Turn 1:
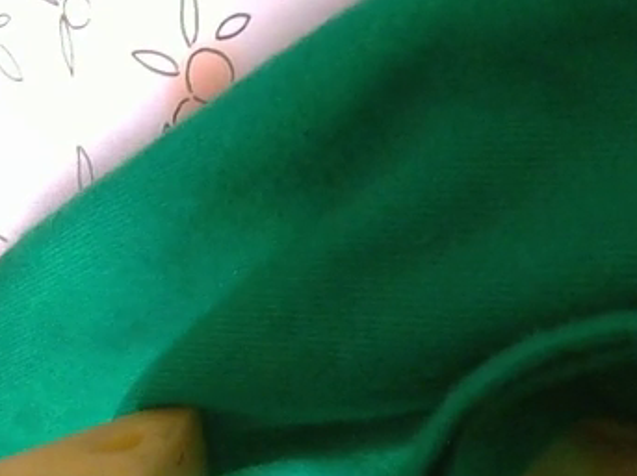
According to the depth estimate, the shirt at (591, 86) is 7.9 centimeters from the camera.
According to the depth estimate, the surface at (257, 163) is 10.1 centimeters from the camera.
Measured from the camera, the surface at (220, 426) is 10.1 centimeters away.
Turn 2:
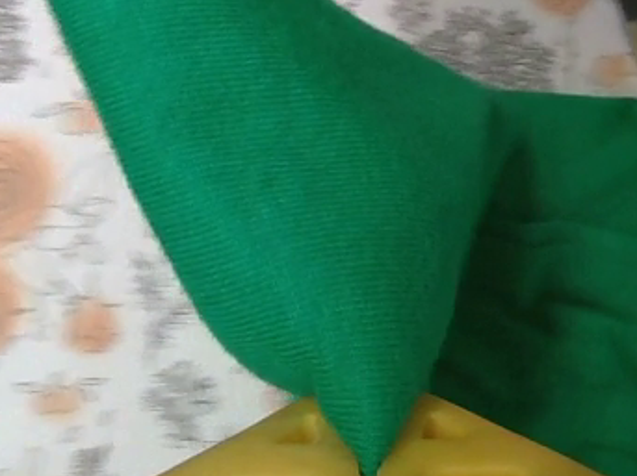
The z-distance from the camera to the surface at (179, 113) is 8.6 centimeters.
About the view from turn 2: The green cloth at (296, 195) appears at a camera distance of 8.7 centimeters.
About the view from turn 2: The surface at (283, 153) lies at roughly 8.7 centimeters from the camera.
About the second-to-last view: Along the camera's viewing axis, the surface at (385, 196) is 9.1 centimeters out.
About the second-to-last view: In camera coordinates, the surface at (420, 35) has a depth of 8.6 centimeters.
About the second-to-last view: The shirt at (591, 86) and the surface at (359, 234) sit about 3.3 centimeters from each other.
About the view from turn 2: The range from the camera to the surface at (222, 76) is 8.6 centimeters.
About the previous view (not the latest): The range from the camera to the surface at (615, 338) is 7.1 centimeters.
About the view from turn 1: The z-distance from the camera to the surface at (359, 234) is 9.1 centimeters.
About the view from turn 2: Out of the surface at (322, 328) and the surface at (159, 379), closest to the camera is the surface at (322, 328).
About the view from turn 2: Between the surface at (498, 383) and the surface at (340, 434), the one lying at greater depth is the surface at (498, 383).
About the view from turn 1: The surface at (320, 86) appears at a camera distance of 9.4 centimeters.
